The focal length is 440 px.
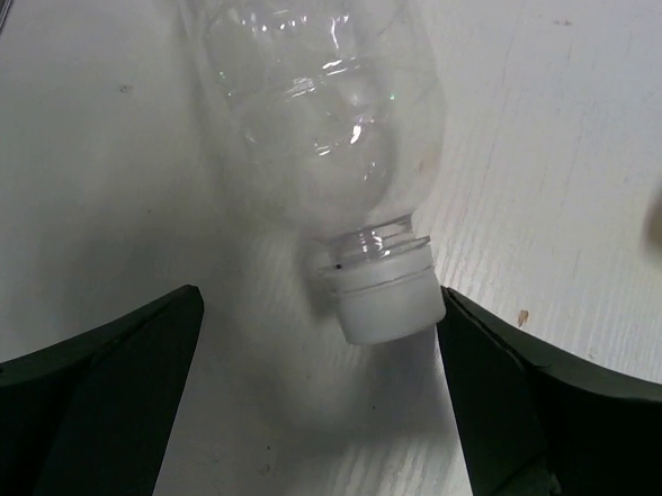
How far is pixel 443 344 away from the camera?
0.14 m

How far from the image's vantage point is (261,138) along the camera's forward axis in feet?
0.50

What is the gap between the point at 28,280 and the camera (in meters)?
0.15

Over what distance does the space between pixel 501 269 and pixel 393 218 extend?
4.4cm

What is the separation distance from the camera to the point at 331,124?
0.15 m

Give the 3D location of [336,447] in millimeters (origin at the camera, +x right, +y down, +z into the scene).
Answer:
(2, 68, 151)

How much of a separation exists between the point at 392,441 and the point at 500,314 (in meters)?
0.06

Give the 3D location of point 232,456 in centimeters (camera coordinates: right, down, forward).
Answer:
(-3.3, 7.0, 14.8)

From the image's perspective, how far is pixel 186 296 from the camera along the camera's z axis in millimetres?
139

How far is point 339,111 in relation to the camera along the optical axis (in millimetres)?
149

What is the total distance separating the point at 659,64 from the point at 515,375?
0.508 feet

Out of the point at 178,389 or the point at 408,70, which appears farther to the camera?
the point at 408,70

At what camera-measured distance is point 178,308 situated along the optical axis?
13.1 centimetres

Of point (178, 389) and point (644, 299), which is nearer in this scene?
point (178, 389)

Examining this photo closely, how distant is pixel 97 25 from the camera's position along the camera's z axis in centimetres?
15.5

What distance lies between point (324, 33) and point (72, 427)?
13.6 centimetres

